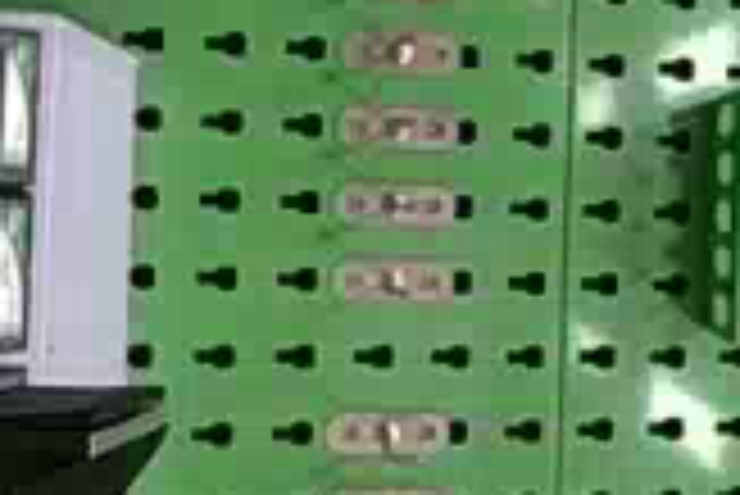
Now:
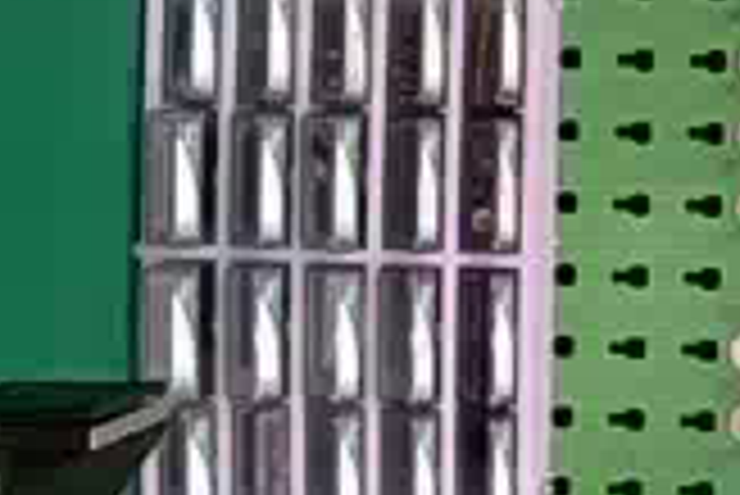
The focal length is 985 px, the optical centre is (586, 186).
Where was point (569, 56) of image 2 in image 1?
[146, 117]
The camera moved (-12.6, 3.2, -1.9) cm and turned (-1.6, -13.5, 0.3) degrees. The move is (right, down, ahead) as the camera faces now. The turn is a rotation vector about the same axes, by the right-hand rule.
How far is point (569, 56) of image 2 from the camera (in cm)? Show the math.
Same point in image 1: (146, 117)
Lens distortion: small
Corrected for the turn = (146, 117) rotated by (1.6, 13.5, -0.3) degrees = (401, 97)
Parallax in x = 401 - 569 = -168 px
Pixels from centre = 401 - 586 = -185 px
Depth = (focal length · move right - pixels from centre · move ahead) / parallax = (985 · (-12.6) - (-185) · (-1.9)) / (-168) = (-12411 - 351.5) / (-168) = -12762.5 / (-168) = 76.0 cm
